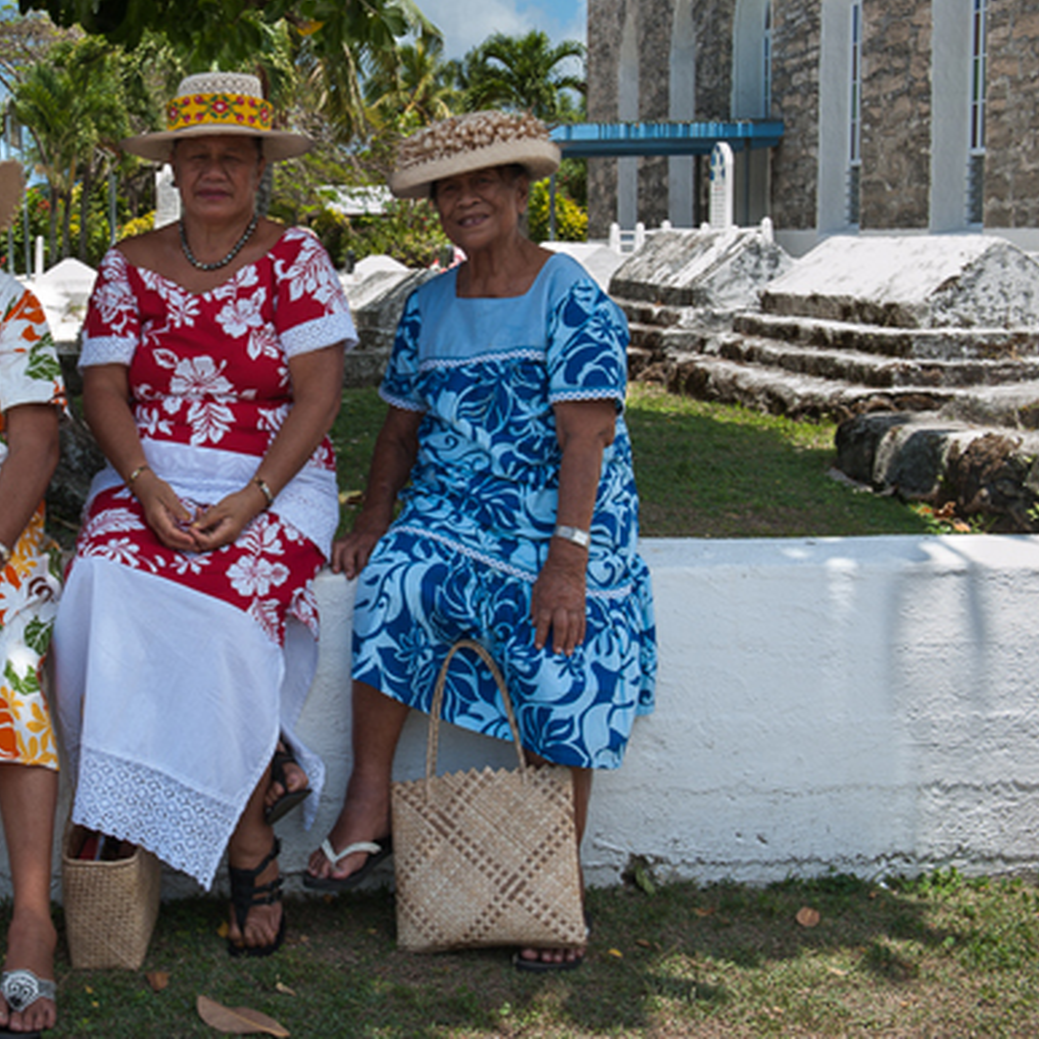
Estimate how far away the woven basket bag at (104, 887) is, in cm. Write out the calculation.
Edges: (99, 832), (99, 968)
Physical size ~ 26.4 cm
Size in the image = 968 - 832 = 136 px
Focal length ~ 1440 px
Distance = focal length * physical size / size in the image = 1440 * 26.4 / 136 = 279.5 cm
